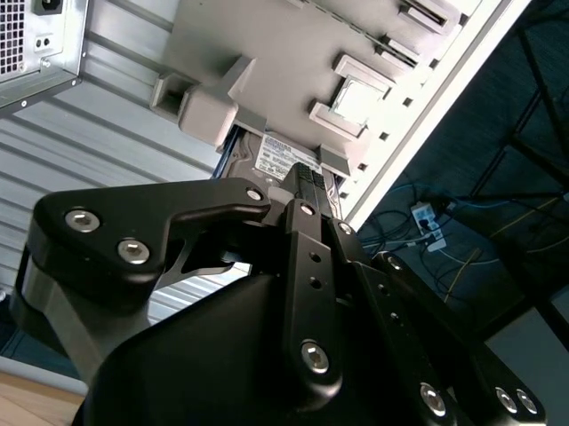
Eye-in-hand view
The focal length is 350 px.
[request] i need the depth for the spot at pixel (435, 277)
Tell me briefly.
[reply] Maybe 151.8 centimeters.
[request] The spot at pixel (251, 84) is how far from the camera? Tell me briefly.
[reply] Approximately 33.2 centimeters.
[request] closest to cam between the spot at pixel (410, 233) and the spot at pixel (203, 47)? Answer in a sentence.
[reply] That would be the spot at pixel (203, 47).
